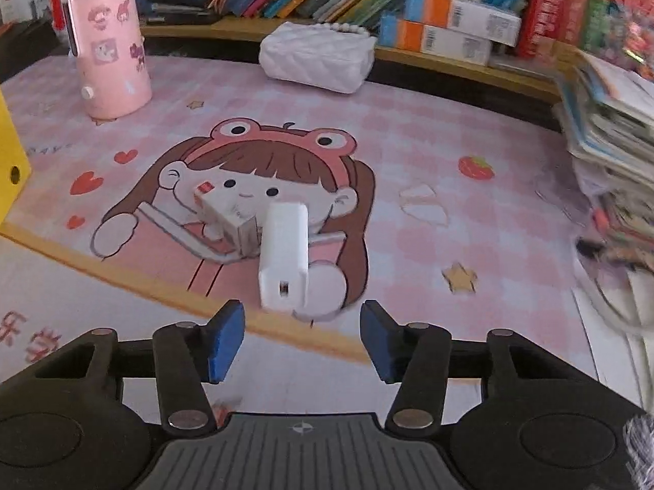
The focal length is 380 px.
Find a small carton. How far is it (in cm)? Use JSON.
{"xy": [238, 227], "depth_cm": 23.6}
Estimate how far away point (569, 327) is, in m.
0.209
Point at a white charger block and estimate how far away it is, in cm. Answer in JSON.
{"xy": [283, 250], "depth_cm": 20.3}
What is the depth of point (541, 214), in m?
0.288
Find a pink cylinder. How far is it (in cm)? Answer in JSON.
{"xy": [115, 86], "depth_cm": 36.7}
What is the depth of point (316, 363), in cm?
20.1
